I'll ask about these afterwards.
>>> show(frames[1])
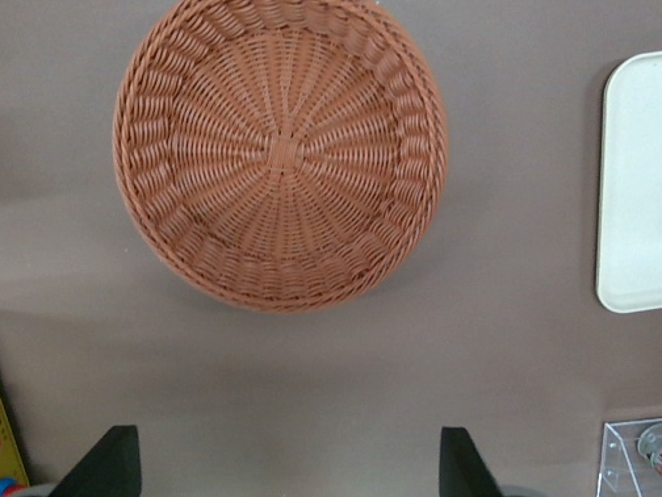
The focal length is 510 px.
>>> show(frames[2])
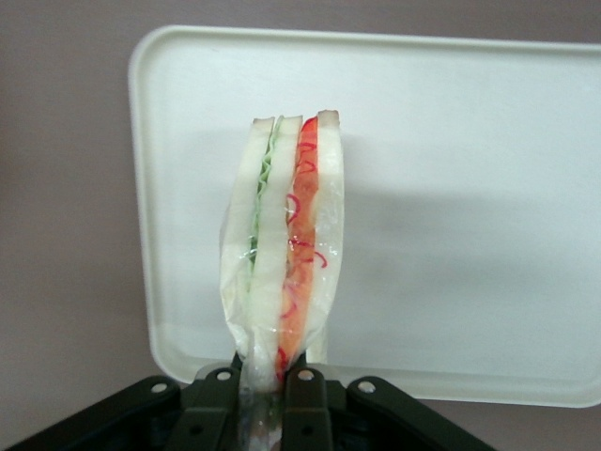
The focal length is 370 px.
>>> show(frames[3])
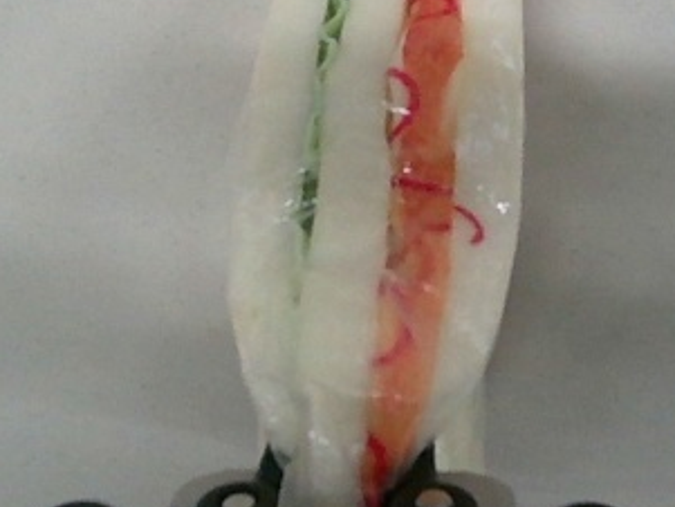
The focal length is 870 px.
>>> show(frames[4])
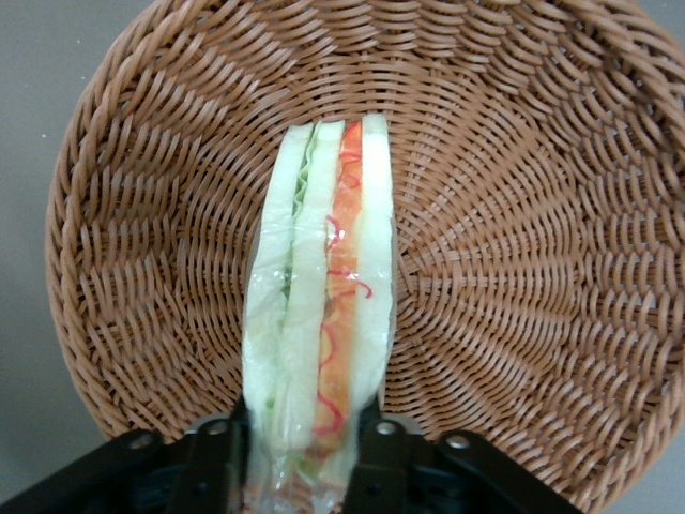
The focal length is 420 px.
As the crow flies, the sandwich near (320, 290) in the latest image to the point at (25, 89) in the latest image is 209 mm.
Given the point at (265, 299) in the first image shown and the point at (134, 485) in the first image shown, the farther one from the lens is the point at (265, 299) in the first image shown.
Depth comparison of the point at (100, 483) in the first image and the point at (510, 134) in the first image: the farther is the point at (510, 134) in the first image.
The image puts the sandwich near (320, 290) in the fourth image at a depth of 136 mm.
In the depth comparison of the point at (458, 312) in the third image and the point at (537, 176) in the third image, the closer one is the point at (458, 312) in the third image.
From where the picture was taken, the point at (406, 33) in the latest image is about 189 mm away.
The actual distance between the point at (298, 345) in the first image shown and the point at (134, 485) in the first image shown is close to 427 mm.
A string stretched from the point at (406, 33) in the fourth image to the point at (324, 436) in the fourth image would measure 173 mm.
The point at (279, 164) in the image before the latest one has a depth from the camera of 143 mm.
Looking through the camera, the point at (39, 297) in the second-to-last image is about 246 mm away.
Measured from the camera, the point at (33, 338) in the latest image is 249 mm away.
